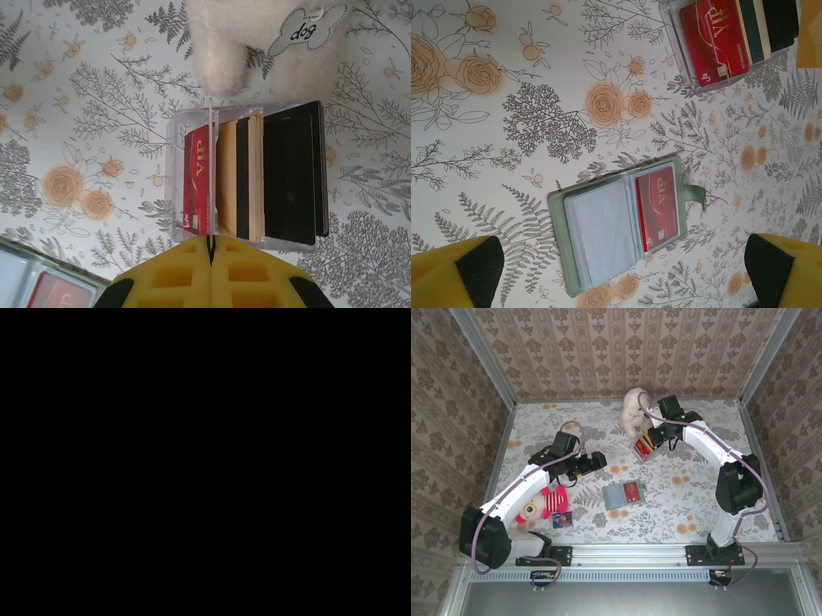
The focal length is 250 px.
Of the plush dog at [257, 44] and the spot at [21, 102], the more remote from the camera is the spot at [21, 102].
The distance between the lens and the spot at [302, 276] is sixty-two millimetres.
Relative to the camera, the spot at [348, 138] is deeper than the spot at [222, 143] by thirty millimetres.
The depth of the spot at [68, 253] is two hundred forty millimetres.
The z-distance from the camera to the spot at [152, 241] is two hundred thirty-four millimetres.
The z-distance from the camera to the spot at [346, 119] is two hundred thirty-one millimetres.
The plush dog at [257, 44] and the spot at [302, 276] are one hundred sixty-two millimetres apart.
